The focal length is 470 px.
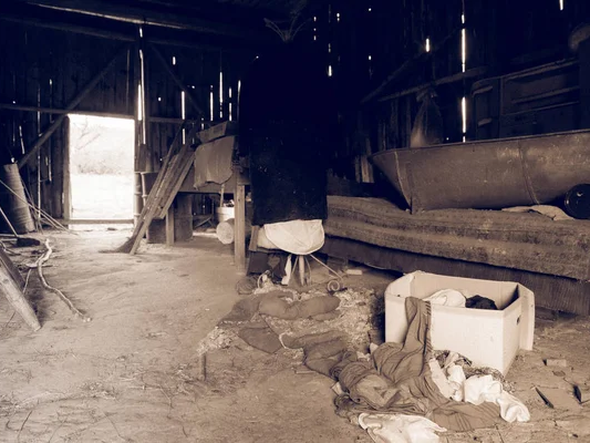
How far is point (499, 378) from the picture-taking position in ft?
7.90

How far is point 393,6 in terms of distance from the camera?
769 cm

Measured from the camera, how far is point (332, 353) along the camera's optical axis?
305 centimetres

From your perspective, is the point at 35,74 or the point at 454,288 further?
the point at 35,74

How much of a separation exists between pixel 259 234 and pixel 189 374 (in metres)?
2.21

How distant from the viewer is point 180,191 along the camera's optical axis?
7.02m

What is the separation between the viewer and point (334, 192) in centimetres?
558

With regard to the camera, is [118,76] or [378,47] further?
[118,76]

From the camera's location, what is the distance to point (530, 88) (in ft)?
16.8

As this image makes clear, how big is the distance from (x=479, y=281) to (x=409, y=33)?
5466mm

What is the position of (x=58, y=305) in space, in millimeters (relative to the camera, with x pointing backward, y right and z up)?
(-4173, -2085, -736)

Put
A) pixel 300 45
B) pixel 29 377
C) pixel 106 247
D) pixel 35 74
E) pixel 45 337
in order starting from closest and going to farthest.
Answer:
pixel 29 377, pixel 45 337, pixel 300 45, pixel 106 247, pixel 35 74

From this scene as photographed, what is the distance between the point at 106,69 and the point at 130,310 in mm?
7985

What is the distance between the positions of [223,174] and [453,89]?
3.56 meters

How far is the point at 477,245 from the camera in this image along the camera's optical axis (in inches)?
136

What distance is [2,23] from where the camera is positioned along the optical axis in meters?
9.54

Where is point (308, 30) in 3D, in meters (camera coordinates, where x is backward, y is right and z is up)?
(-9.94, 0.28, 4.02)

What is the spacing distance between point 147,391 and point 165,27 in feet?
32.8

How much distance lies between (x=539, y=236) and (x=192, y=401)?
238cm

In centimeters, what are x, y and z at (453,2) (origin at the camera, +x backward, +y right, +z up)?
(-664, 223, 308)

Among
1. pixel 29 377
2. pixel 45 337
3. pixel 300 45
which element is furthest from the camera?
pixel 300 45

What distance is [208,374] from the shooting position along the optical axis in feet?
9.28

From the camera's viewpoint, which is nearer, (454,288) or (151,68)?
(454,288)
